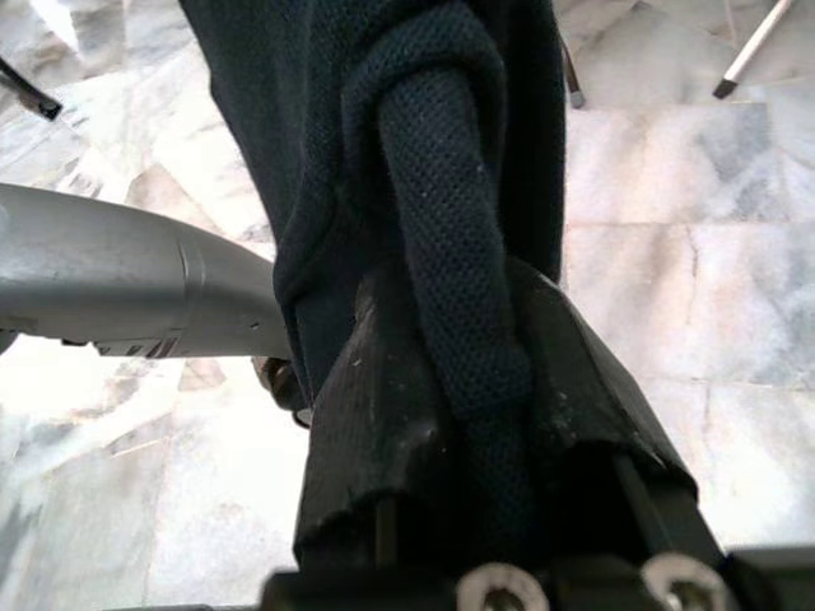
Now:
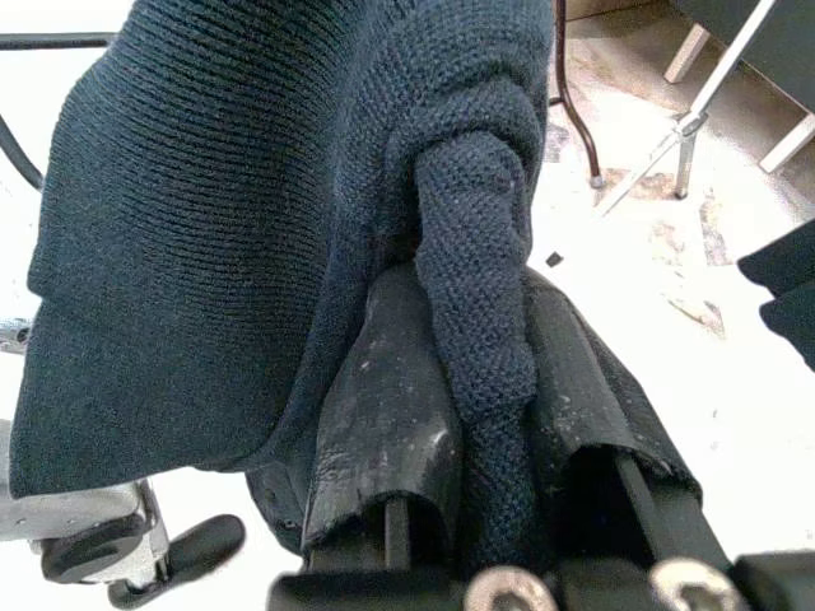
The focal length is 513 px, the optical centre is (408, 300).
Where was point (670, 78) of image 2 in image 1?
out of view
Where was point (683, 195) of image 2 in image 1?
out of view
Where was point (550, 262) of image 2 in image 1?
[722, 89]
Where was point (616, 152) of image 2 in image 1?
out of view
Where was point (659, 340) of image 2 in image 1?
out of view
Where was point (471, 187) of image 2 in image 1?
moved
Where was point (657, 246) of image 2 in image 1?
out of view
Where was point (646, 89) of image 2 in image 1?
out of view
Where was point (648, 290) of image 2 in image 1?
out of view
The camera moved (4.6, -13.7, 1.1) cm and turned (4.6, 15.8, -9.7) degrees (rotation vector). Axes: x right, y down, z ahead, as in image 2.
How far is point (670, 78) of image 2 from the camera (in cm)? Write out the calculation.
Same point in image 1: out of view, so can't triangulate
Estimated depth ≈ 129.6 cm
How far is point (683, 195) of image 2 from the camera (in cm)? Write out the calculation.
Same point in image 1: out of view, so can't triangulate
Estimated depth ≈ 109.1 cm
